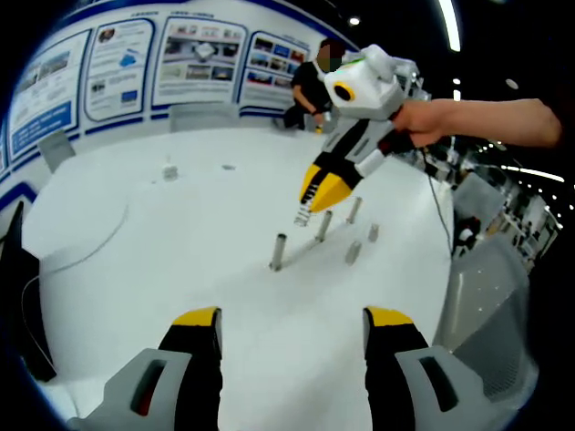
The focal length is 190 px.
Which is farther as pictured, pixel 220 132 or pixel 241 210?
pixel 220 132

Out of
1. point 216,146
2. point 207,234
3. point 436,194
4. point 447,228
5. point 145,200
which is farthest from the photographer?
point 436,194

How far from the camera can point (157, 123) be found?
1.513 m

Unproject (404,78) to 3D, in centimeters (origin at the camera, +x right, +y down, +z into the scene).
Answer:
(144.3, -171.5, 162.9)

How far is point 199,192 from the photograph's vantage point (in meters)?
0.382

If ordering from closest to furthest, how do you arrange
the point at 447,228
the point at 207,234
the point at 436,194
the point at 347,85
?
the point at 347,85 < the point at 207,234 < the point at 447,228 < the point at 436,194

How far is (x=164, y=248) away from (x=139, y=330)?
132 millimetres

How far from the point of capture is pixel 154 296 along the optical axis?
6.96 inches

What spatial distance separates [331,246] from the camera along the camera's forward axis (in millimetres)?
324

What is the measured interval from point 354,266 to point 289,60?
9.110ft

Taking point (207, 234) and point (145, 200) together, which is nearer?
point (207, 234)

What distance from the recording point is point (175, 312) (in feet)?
0.561

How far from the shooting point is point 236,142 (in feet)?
2.503

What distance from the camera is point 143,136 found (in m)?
1.482

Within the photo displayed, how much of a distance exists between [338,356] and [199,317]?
0.556ft

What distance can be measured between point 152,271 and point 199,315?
185mm

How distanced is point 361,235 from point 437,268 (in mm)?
203

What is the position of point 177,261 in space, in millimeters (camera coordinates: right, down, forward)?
(-152, 62, 230)

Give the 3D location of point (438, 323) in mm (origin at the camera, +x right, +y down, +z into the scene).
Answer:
(247, 175, 205)

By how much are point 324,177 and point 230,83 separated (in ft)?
7.440

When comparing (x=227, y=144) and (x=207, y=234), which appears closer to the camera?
(x=207, y=234)

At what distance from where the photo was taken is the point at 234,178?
0.470 m

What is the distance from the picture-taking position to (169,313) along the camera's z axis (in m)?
0.167
